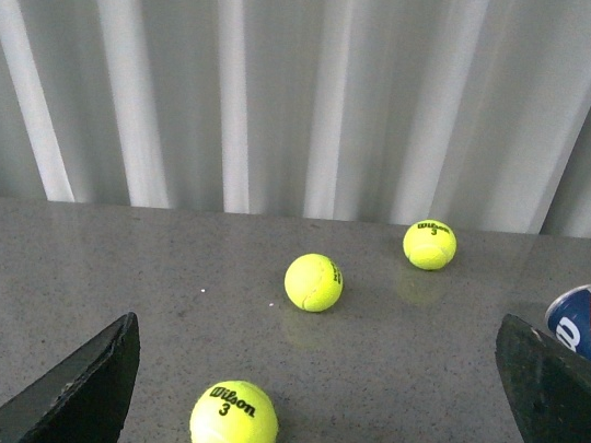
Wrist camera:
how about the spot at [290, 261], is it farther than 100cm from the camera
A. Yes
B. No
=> B. No
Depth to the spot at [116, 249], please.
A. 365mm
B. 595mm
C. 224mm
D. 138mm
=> B. 595mm
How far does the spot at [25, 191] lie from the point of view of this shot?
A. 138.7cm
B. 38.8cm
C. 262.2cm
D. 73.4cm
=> D. 73.4cm
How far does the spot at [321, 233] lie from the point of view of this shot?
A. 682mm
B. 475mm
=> A. 682mm
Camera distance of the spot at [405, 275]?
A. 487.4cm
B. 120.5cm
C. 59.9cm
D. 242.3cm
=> C. 59.9cm
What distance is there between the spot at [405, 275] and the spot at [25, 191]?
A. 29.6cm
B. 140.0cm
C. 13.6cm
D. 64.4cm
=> D. 64.4cm
